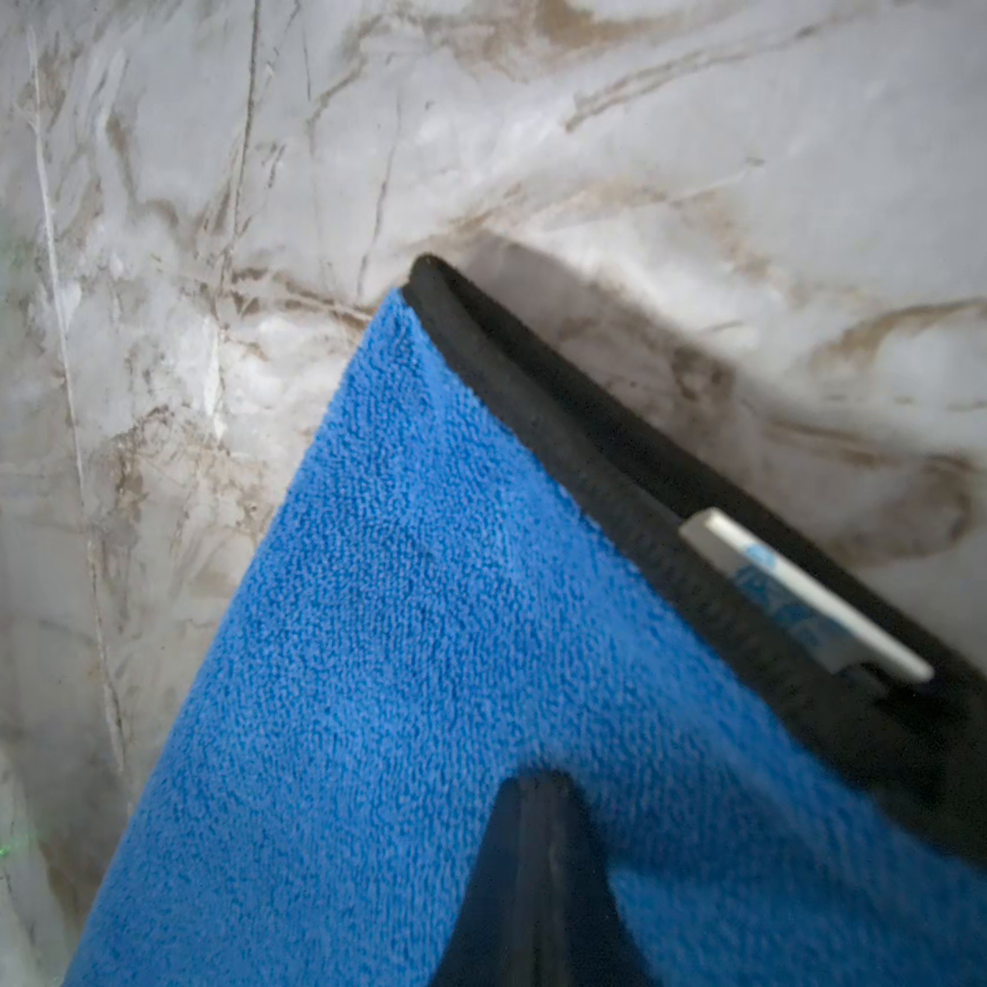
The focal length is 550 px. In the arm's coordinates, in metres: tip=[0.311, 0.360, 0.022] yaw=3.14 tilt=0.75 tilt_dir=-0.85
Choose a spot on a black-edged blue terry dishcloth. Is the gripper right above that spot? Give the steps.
Black-edged blue terry dishcloth: pixel (446, 684)
Where the gripper would land: (556, 794)
Gap right in the picture ≈ -0.019 m
Gap up in the picture ≈ 0.017 m
Picture right, in the arm's axes = (cos(yaw), sin(yaw)) = (cos(3.14), sin(3.14)) = (-1.000, 0.002)
Picture up, in the arm's axes = (-sin(yaw), cos(yaw)) = (-0.002, -1.000)
Move = gap right × picture right + gap up × picture up = -0.019 × (-1.000, 0.002) + 0.017 × (-0.002, -1.000) = (0.019, -0.017) m
Goal = tip + move = (0.311, 0.360) + (0.019, -0.017) = (0.330, 0.343) m
Distance to move = √(0.019² + (-0.017)²) = 0.025 m
Lined up (within 0.02 m)? 0.025 ≥ 0.02, so no
